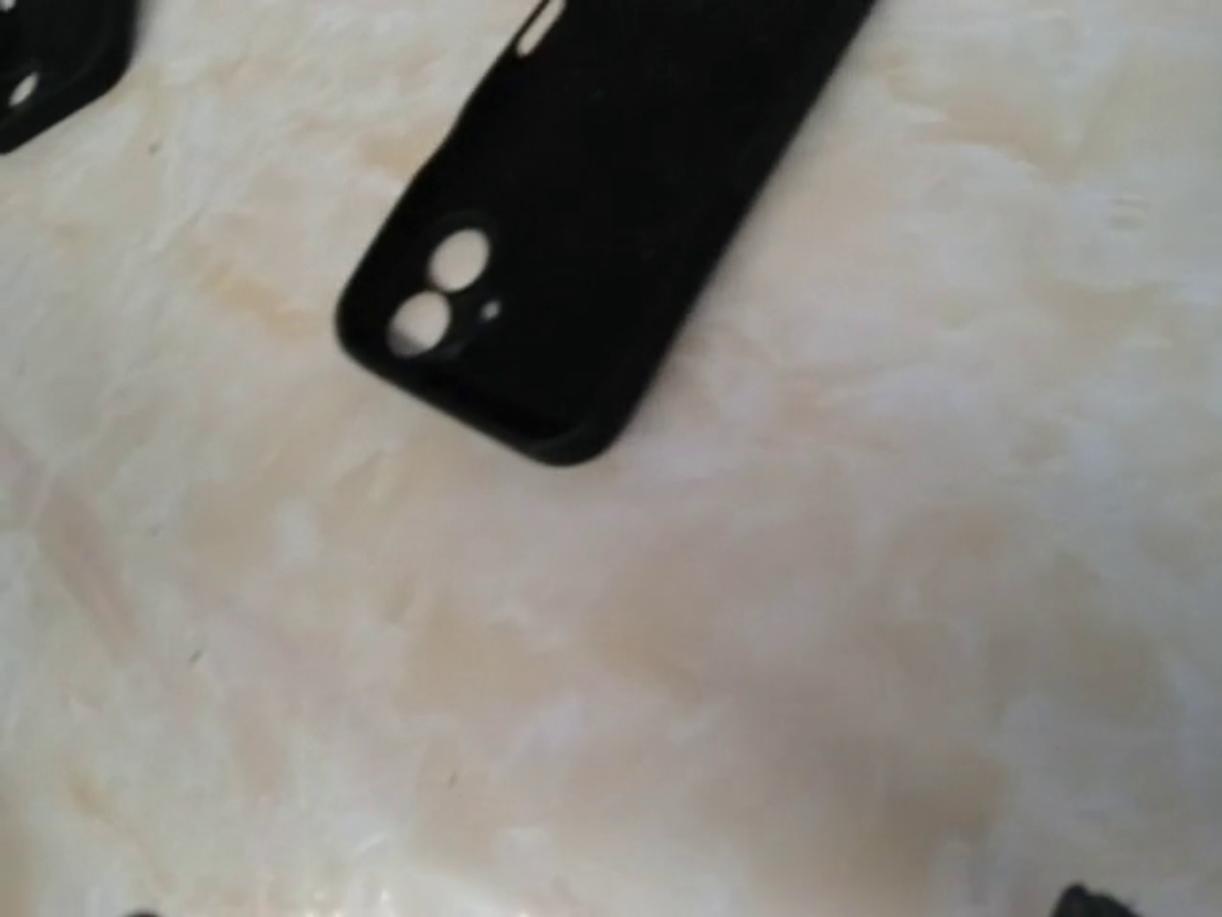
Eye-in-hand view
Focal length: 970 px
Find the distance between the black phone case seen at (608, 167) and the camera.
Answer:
215 millimetres
